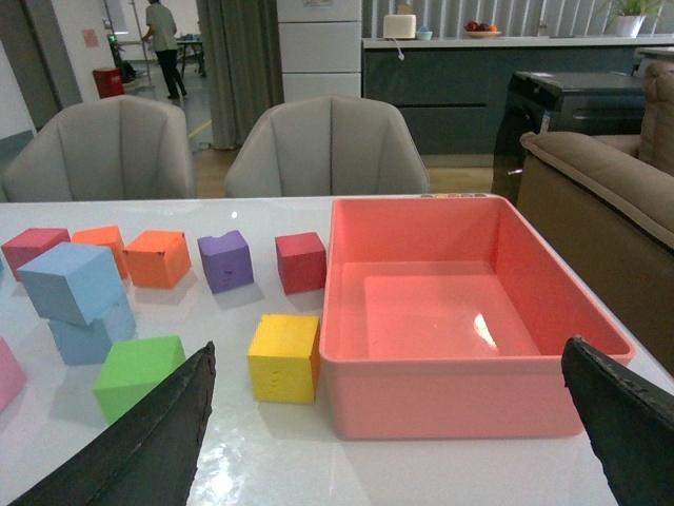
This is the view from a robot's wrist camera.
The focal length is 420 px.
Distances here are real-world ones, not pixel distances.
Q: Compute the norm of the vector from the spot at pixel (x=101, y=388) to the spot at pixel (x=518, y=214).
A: Approx. 50.0 cm
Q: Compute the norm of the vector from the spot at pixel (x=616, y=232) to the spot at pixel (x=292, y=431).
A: Approx. 114.2 cm
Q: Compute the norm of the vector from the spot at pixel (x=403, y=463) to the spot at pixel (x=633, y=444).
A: Approx. 31.4 cm
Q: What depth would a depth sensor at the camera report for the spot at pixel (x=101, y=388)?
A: Approx. 35.5 cm
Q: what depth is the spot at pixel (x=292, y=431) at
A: Approx. 38.8 cm
